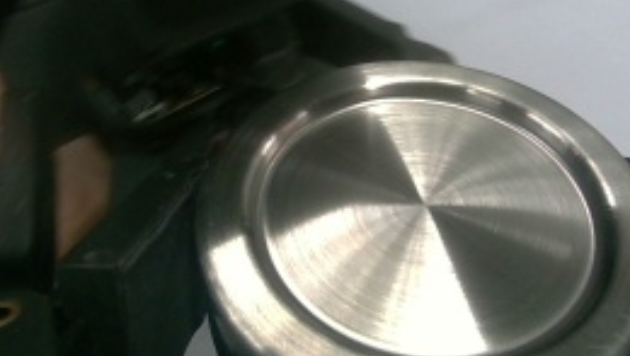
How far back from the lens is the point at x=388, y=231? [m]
0.073m
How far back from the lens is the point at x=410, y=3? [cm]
39.9cm
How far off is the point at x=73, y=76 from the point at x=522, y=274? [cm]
9.4cm
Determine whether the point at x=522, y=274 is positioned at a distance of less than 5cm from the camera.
nope
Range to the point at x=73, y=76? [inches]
4.4in
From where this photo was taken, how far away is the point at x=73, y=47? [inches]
4.4in
